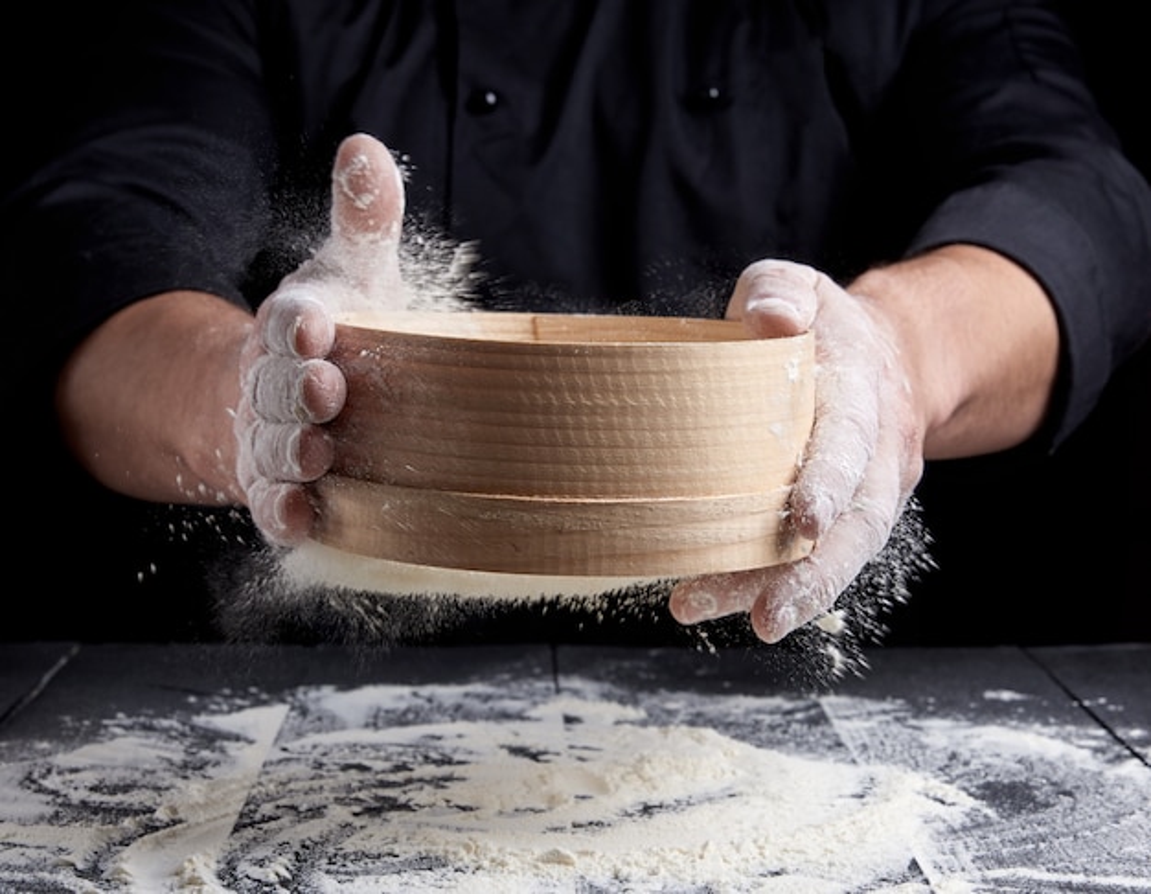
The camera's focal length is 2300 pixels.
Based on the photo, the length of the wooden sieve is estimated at 16.3 centimeters.
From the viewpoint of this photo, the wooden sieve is 79.6 centimeters away.
